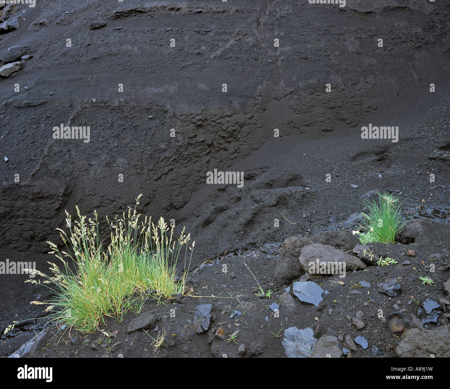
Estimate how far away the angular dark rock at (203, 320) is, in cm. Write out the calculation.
Endpoints: (203, 304), (199, 333)
Physical size ≈ 24.8 cm
Size in the image = √((203 − 199)² + (333 − 304)²) = 29 px
Focal length ≈ 340 px
Depth = focal length × physical size ÷ size in the image = 340 × 24.8 ÷ 29 = 290.8 cm
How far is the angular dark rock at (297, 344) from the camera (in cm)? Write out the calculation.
Endpoints: (281, 342), (316, 342)
Physical size ≈ 25.8 cm
Size in the image = 316 − 281 = 35 px
Depth = focal length × physical size ÷ size in the image = 340 × 25.8 ÷ 35 = 250.6 cm
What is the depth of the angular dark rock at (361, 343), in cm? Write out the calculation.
Endpoints: (356, 337), (367, 348)
Physical size ≈ 11.2 cm
Size in the image = √((367 − 356)² + (348 − 337)²) = 16 px
Depth = focal length × physical size ÷ size in the image = 340 × 11.2 ÷ 16 = 238.0 cm
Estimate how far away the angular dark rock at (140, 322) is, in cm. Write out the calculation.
Endpoints: (127, 326), (157, 319)
Physical size ≈ 26.4 cm
Size in the image = √((157 − 127)² + (326 − 319)²) = 31 px
Depth = focal length × physical size ÷ size in the image = 340 × 26.4 ÷ 31 = 289.5 cm
